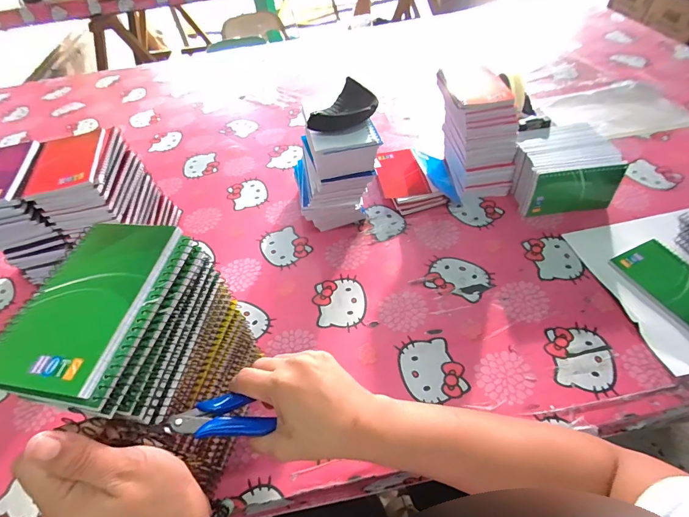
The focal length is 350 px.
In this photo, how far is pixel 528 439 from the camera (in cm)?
29.3

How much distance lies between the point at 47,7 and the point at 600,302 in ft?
8.272

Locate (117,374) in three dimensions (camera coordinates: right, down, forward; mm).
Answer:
(-142, 73, 220)

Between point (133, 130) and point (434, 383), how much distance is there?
86.8cm

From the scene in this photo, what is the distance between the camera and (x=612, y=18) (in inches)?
40.06

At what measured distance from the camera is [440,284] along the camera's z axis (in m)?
0.504

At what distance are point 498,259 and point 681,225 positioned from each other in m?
0.288

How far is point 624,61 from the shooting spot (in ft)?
2.696

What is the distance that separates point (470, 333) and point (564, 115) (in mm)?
668

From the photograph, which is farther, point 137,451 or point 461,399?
point 461,399

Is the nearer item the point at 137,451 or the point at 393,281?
the point at 137,451

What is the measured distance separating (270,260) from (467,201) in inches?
13.41

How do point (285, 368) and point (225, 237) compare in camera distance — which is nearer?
point (285, 368)

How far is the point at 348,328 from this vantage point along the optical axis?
477 mm

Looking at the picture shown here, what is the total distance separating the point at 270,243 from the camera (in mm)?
582

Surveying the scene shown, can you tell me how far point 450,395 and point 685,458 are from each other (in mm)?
1218

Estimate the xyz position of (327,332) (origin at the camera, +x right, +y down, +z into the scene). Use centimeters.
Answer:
(-2.3, 10.0, 47.6)

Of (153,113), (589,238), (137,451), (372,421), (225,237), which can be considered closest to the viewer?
(137,451)

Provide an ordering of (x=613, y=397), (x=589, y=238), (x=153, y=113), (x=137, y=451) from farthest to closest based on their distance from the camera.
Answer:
(x=153, y=113) > (x=589, y=238) > (x=613, y=397) > (x=137, y=451)

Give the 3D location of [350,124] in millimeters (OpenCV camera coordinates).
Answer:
(8, -177, 466)

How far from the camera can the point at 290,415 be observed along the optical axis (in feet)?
0.847

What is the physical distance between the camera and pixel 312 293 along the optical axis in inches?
20.30

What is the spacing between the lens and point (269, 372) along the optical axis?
271 millimetres
